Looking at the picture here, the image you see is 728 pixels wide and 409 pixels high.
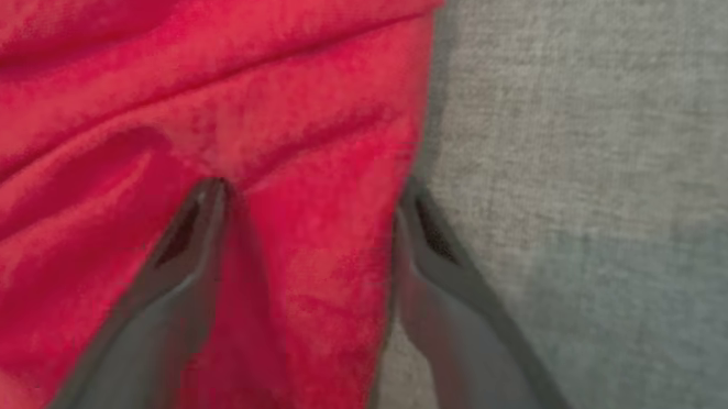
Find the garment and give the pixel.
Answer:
(78,86)

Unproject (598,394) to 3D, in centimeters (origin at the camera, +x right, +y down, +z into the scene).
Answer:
(3.5, 2.9, 9.1)

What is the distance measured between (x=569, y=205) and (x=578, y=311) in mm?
17

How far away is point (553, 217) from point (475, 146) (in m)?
0.017

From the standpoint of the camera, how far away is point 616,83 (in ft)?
0.307

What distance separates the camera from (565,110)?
0.313 ft

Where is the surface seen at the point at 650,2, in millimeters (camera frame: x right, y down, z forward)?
(47, -33, 93)

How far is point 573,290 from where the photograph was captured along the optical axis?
0.093 m

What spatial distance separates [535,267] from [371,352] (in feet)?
0.111

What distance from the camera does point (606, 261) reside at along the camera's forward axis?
9.2 cm

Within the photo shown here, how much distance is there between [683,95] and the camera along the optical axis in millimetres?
91

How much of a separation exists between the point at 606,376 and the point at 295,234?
0.056m

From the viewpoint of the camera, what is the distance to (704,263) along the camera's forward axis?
8.8 cm

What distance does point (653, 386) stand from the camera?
0.089m

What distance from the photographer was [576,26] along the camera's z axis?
9.6 cm
